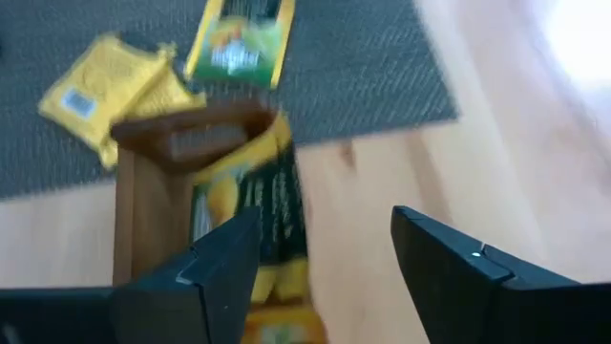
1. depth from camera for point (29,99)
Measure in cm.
21.5 cm
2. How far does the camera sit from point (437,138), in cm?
18.7 cm
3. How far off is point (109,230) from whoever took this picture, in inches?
7.1 in
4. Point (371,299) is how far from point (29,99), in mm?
262 mm
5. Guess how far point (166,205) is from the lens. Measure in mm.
152 mm
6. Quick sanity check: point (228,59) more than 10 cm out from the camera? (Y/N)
Y
